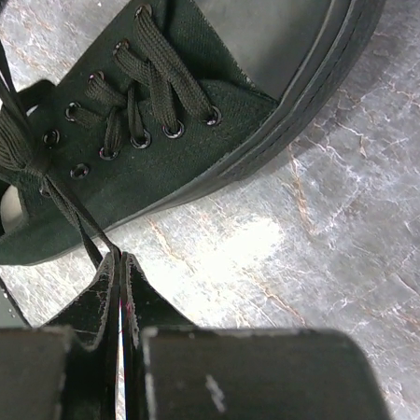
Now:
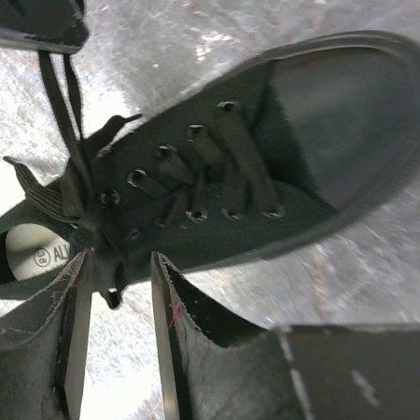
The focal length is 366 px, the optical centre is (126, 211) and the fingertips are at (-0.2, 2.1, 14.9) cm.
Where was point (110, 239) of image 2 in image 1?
[55, 183]
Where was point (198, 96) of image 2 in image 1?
[118, 15]
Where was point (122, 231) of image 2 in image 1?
[67, 172]
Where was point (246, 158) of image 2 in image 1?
[164, 61]
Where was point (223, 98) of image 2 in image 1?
[137, 6]
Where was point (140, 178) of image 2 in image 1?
[74, 111]
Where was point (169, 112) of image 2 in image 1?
[97, 39]
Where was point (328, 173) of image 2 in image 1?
[251, 54]
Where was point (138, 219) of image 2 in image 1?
[79, 155]
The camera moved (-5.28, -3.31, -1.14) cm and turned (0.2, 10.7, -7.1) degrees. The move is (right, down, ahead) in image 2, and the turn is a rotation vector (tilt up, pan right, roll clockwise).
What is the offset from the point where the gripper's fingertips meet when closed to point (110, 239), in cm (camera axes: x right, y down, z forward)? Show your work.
Same point in image 1: (55, 183)
Lens distortion: small
Without the rotation = (55, 183) rotated by (-0.2, -10.7, 7.1) degrees = (-15, 169)
Shift in x = -15 - 110 = -125 px
Pixels from centre = -15 - 126 = -141 px
Depth = (focal length * move right - pixels from centre * move ahead) / shift = (366 * (-5.28) - (-141) * (-1.14)) / (-125) = (-1932.48 - 160.74) / (-125) = -2093.22 / (-125) = 16.7 cm
Right of the camera = (x - centre x) * depth / focal length = (110 - 126) * 16.7 / 366 = -0.7 cm
Down from the camera = (y - centre y) * depth / focal length = (239 - 211) * 16.7 / 366 = 1.3 cm
From the fingertips = (right, down, depth) - fingertips = (-0.7, 1.3, 16.7) - (-0.2, 2.1, 14.9) = (-0.5, -0.8, 1.8) cm
Would the fingertips close on that exact spot? no
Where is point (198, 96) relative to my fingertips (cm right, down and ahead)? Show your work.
Same point in image 1: (118, 15)
Lens distortion: small
Without the rotation = (118, 15) rotated by (-0.2, -10.7, 7.1) degrees = (74, 10)
Shift in x = 74 - 198 = -124 px
Pixels from centre = 74 - 126 = -52 px
Depth = (focal length * move right - pixels from centre * move ahead) / shift = (366 * (-5.28) - (-52) * (-1.14)) / (-124) = (-1932.48 - 59.28) / (-124) = -1991.76 / (-124) = 16.1 cm
Right of the camera = (x - centre x) * depth / focal length = (198 - 126) * 16.1 / 366 = 3.2 cm
Down from the camera = (y - centre y) * depth / focal length = (96 - 211) * 16.1 / 366 = -5.1 cm
From the fingertips = (right, down, depth) - fingertips = (3.2, -5.1, 16.1) - (-0.2, 2.1, 14.9) = (3.4, -7.2, 1.2) cm
Would the fingertips close on that exact spot? no
